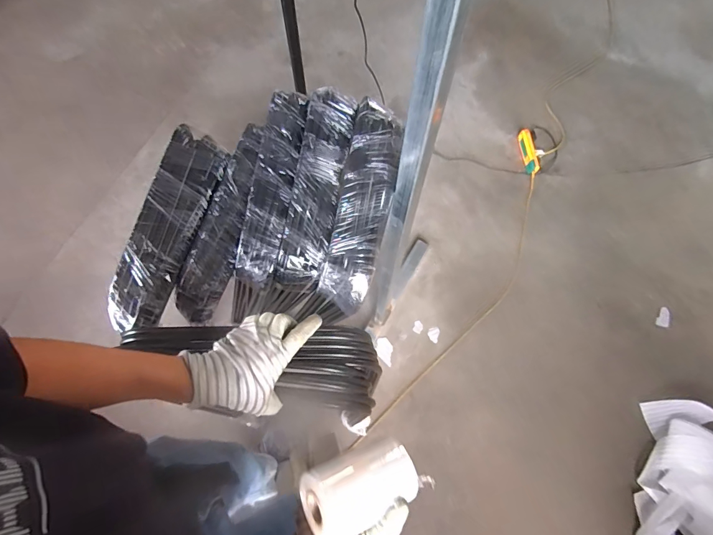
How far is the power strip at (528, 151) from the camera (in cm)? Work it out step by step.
Opposite edges: (524, 127), (534, 174)
True span ≈ 19.4 cm
Span in pixels = √((534 − 524)² + (174 − 127)²) = 48 px
Focal length ≈ 390 px
Distance = focal length × true span / span in pixels = 390 × 19.4 / 48 = 157.6 cm
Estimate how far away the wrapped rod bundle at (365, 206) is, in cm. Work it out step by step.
Opposite edges: (385, 109), (338, 308)
True span ≈ 31.0 cm
Span in pixels = √((385 − 338)² + (308 − 109)²) = 204 px
Distance = focal length × true span / span in pixels = 390 × 31.0 / 204 = 59.3 cm
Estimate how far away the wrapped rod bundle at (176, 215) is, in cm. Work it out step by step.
Opposite edges: (206, 135), (119, 333)
True span ≈ 32.6 cm
Span in pixels = √((206 − 119)² + (333 − 135)²) = 216 px
Distance = focal length × true span / span in pixels = 390 × 32.6 / 216 = 58.9 cm
